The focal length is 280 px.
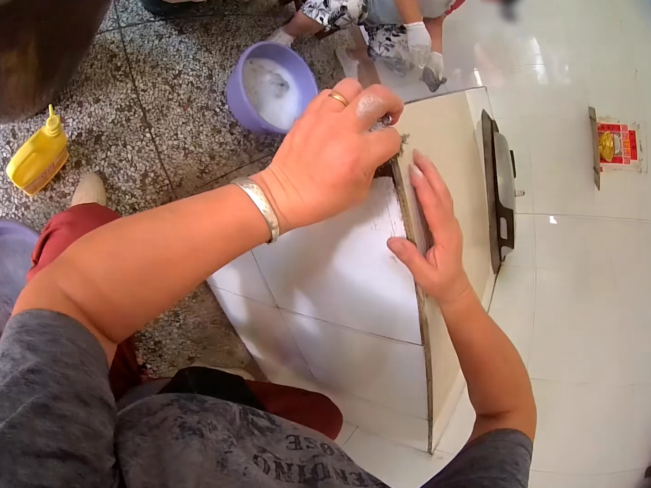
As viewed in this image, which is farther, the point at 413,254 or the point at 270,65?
the point at 270,65

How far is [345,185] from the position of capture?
0.669 feet

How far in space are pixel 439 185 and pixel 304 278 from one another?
26.9 cm

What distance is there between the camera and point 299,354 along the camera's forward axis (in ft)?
2.115

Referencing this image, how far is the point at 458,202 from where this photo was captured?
2.141 feet

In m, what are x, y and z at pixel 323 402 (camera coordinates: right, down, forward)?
(0.001, 0.355, 0.562)

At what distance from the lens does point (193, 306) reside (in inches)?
29.34

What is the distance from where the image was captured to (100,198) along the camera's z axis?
0.491 metres

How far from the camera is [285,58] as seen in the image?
2.745 feet

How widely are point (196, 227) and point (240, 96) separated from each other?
698 mm

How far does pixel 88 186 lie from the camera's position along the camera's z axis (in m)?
0.475

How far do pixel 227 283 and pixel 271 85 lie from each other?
695 mm

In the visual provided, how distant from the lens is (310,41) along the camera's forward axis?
109.0 centimetres

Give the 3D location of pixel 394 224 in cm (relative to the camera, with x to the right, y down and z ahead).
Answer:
(7.7, -2.2, 30.7)

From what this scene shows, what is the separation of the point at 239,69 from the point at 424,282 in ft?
2.496

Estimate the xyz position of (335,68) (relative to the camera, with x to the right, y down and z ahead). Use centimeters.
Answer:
(6.8, -90.8, 125.6)

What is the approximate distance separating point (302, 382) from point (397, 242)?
612 mm

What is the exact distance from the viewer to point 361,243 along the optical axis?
13.70 inches

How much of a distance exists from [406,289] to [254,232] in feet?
0.693

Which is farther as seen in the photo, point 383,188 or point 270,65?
point 270,65
